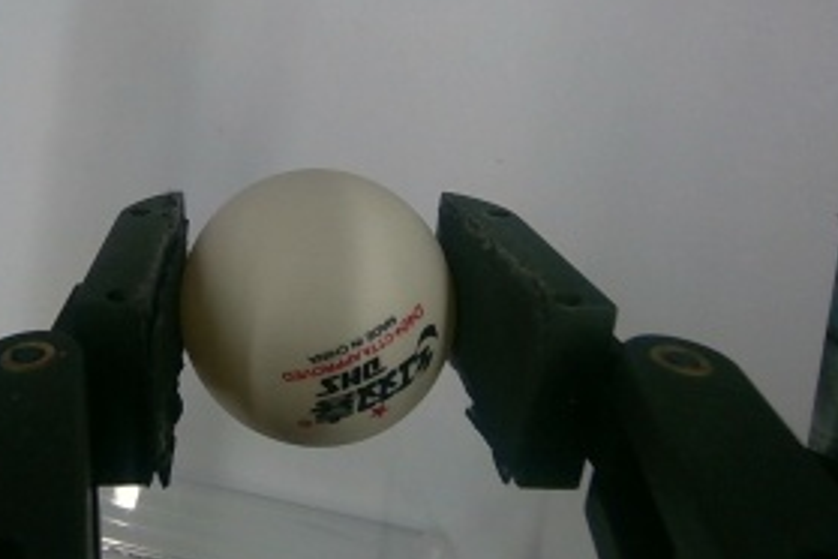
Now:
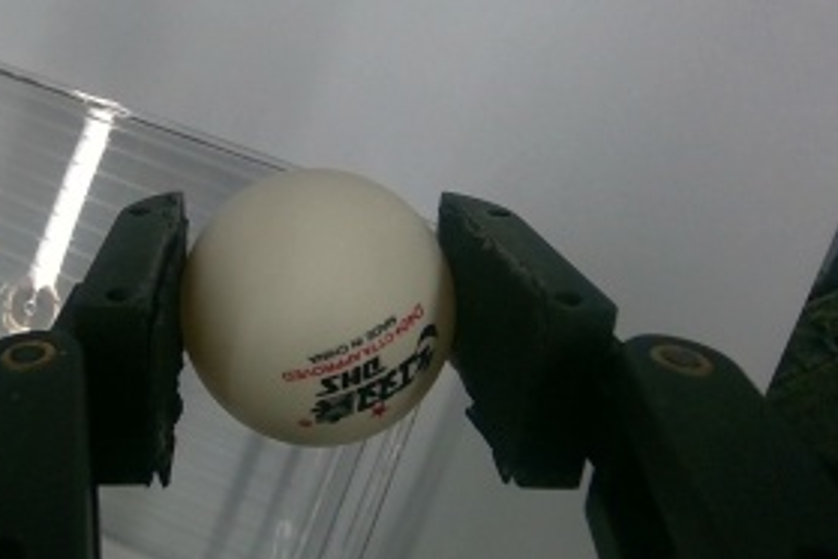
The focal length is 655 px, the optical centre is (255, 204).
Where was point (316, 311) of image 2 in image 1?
moved
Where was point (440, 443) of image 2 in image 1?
out of view
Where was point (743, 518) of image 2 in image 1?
on the gripper
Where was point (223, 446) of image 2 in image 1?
out of view
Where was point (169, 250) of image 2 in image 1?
on the gripper
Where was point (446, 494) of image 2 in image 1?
out of view
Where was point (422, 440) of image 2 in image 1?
out of view
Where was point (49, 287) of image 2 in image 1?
out of view
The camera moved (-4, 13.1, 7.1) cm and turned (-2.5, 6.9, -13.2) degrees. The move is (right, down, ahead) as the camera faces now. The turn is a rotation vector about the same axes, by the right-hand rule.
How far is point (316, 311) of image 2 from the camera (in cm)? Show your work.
Same point in image 1: it moved, so can't triangulate
Depth: about 7.8 cm
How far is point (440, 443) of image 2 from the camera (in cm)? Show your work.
Same point in image 1: out of view, so can't triangulate
Depth: about 24.1 cm
